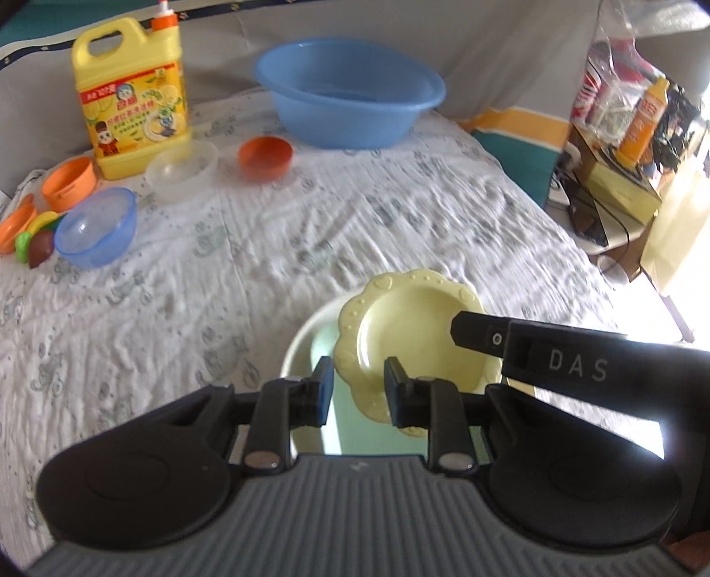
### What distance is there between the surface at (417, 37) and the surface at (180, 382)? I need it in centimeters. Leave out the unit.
62.5

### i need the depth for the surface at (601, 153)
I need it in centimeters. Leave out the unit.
52.8

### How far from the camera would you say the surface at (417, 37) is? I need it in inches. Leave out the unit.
18.3

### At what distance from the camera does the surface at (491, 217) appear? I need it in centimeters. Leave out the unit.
37.3

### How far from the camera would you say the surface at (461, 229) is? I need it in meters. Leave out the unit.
0.351

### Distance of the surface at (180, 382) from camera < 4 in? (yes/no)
no

